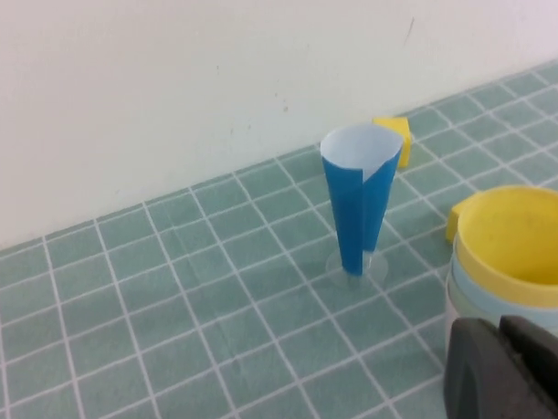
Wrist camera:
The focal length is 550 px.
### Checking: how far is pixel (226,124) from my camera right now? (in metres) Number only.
0.559

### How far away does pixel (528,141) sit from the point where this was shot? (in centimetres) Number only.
58.9

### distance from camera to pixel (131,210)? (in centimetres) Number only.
55.8

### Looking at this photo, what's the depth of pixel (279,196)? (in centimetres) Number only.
55.7

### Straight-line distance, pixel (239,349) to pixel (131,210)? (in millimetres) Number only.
209

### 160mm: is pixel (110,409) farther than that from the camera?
Yes.

